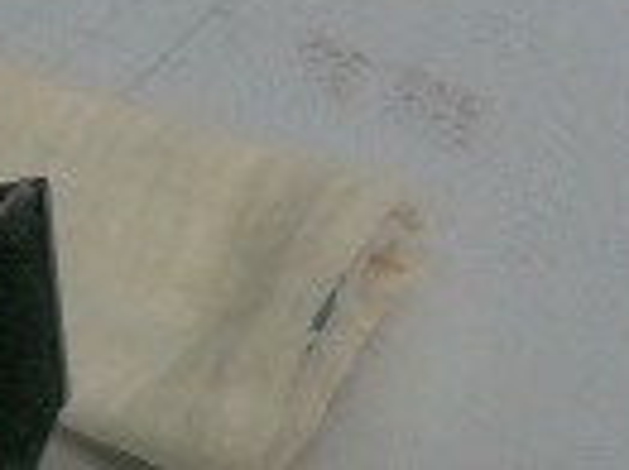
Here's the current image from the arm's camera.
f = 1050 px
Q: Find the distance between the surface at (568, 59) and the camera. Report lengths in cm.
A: Somewhere near 25.9cm.
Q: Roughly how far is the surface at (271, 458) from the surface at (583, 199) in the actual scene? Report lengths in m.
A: Straight line: 0.097m.
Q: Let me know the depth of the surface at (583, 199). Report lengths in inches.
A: Close to 8.8in.
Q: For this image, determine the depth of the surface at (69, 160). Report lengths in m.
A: Close to 0.205m.
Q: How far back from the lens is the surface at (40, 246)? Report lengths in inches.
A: I'd say 4.0in.
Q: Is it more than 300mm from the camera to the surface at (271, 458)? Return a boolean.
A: False
